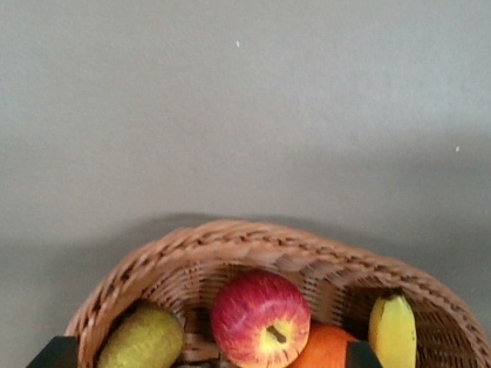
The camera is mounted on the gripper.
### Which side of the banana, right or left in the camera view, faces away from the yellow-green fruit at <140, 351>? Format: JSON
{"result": "right"}

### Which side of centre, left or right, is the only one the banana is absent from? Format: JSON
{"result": "left"}

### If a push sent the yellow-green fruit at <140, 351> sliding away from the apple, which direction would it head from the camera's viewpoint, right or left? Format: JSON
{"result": "left"}

